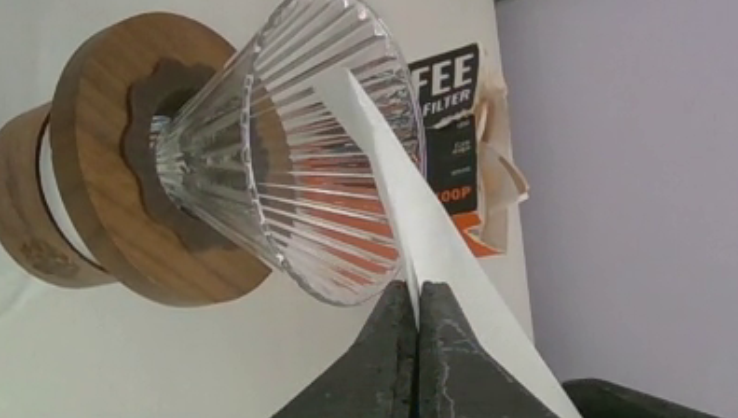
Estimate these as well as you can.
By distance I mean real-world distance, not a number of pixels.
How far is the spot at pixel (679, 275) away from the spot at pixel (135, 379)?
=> I'd say 63.4 centimetres.
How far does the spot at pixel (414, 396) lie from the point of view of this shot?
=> It's about 9.4 centimetres away.
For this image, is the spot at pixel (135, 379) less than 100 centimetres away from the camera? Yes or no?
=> Yes.
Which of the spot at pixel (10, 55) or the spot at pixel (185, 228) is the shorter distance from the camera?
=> The spot at pixel (185, 228) is closer.
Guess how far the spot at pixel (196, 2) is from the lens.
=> The depth is 51.2 centimetres.
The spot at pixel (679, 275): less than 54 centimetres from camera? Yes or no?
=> No.
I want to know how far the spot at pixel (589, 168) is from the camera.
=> About 93.1 centimetres.
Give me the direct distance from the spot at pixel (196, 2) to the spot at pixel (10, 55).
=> Straight line: 14.6 centimetres.
